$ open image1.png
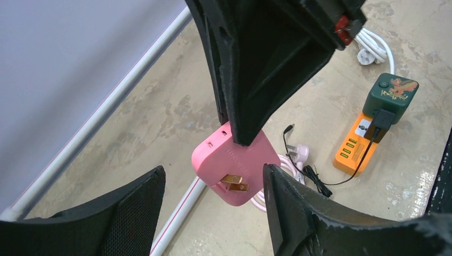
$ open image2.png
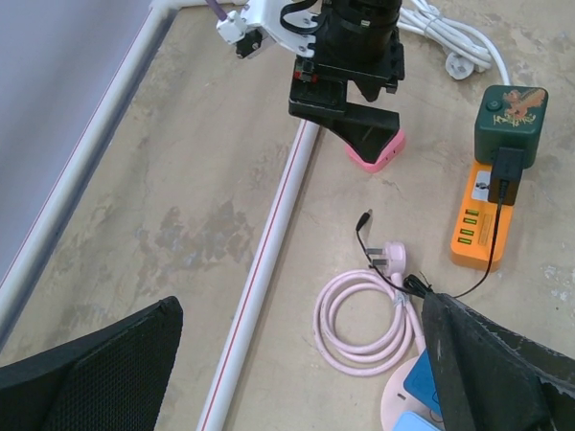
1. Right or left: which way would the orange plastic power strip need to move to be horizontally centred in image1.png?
left
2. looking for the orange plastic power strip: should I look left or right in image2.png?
right
